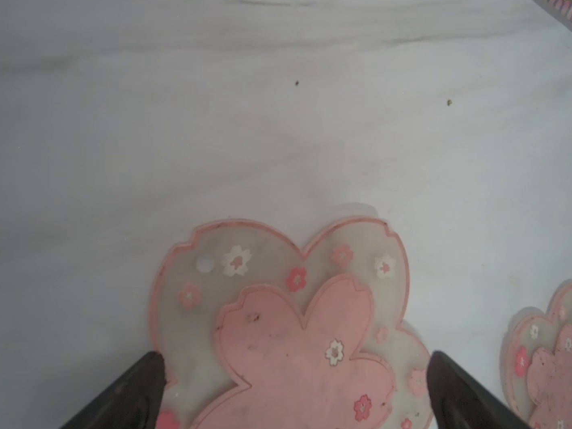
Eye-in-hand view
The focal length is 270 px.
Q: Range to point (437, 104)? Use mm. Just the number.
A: 155
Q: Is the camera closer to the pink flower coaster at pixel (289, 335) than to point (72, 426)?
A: No
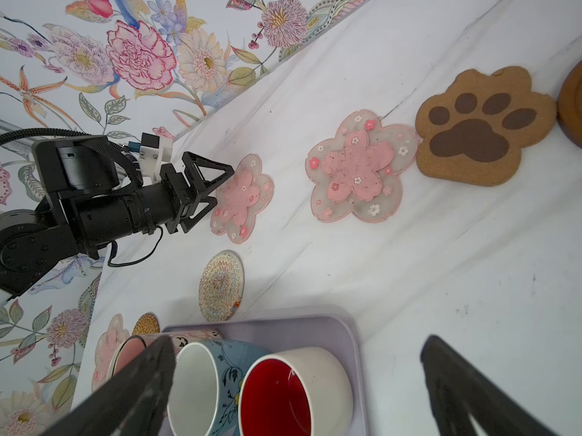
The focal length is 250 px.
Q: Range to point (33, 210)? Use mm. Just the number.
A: 295
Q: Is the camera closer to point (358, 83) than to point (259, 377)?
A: No
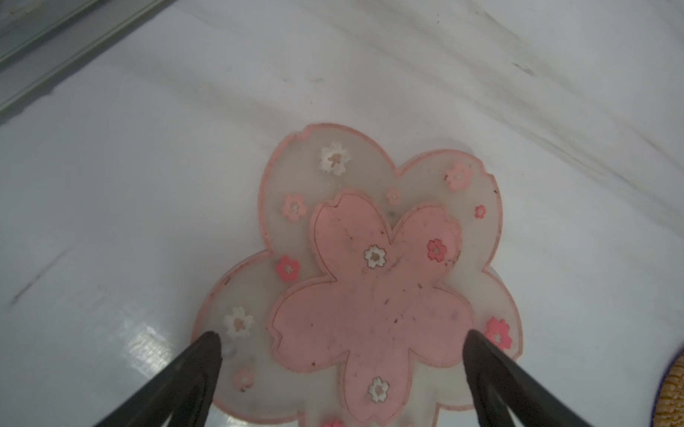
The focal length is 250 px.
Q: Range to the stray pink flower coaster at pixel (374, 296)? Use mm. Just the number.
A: 119
